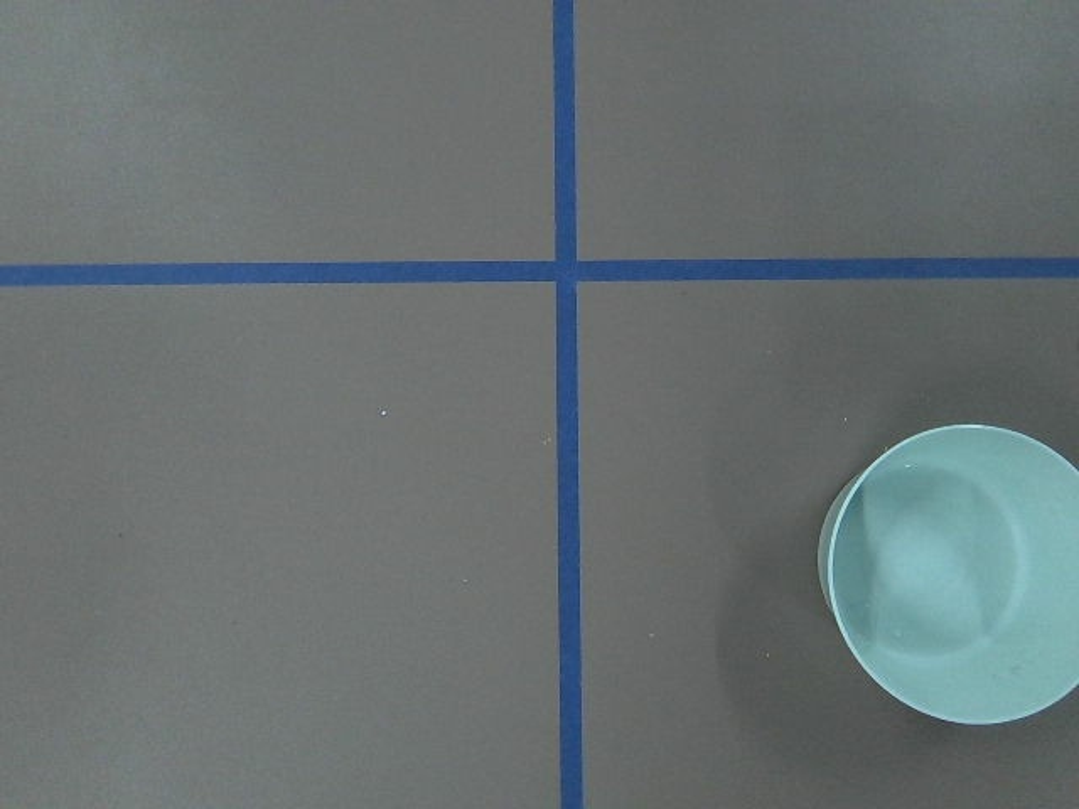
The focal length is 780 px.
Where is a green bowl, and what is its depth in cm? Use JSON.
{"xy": [950, 551], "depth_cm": 36.3}
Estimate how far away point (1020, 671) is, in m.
0.344
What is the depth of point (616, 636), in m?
0.363
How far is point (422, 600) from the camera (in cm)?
36.5
